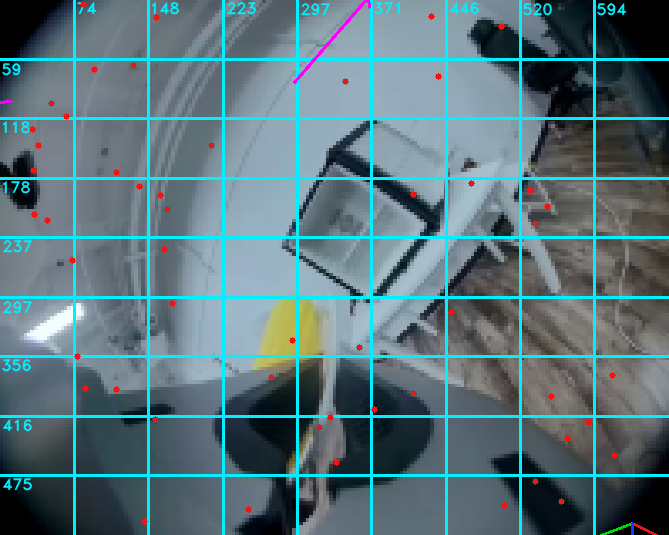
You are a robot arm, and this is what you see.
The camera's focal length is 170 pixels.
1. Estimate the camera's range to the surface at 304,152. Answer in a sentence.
I'd estimate 114.2 cm.
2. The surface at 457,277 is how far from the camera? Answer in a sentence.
It's 125.0 cm away.
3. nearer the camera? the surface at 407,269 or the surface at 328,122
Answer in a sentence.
The surface at 407,269 is the nearer one.
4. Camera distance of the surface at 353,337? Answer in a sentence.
The depth is 72.1 cm.
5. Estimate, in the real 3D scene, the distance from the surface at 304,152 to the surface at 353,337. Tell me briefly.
Close to 130.7 cm.
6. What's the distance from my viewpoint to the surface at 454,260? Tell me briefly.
Approximately 122.7 cm.
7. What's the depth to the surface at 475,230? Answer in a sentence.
The camera is 88.7 cm from the surface at 475,230.
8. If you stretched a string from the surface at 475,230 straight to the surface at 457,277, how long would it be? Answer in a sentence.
My estimate is 50.2 cm.
